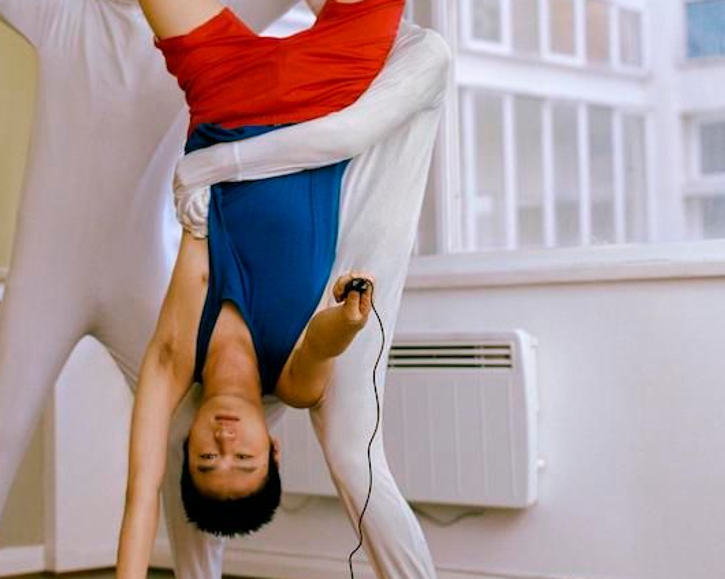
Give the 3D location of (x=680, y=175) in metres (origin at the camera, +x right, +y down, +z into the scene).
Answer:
(0.84, -0.30, 4.15)

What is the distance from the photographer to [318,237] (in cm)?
303

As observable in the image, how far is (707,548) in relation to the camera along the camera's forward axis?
3.92 m

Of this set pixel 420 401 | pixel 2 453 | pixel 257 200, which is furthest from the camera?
pixel 420 401

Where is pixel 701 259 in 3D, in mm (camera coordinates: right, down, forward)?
(850, -77, 3975)

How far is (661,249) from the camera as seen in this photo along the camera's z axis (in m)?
4.09

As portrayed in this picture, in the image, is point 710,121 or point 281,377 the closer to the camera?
point 281,377

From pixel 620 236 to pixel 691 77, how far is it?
47 cm

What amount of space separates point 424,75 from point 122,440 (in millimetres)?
2476

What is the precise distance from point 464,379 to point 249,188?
139 centimetres

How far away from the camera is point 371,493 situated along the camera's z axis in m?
3.06

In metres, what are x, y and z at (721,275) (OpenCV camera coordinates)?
(0.88, -0.04, 3.89)

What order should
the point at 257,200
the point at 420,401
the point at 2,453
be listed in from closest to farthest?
the point at 257,200 < the point at 2,453 < the point at 420,401

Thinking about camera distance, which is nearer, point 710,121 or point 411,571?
point 411,571

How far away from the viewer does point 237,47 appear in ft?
10.0

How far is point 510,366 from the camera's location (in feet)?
13.6

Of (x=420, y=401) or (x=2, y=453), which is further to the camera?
(x=420, y=401)

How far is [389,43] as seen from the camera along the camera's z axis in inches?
121

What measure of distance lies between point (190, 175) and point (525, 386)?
56.7 inches

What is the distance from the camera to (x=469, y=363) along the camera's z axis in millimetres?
4231

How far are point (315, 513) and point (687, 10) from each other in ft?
5.95

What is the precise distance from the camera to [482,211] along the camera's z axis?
456cm

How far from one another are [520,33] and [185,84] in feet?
5.37
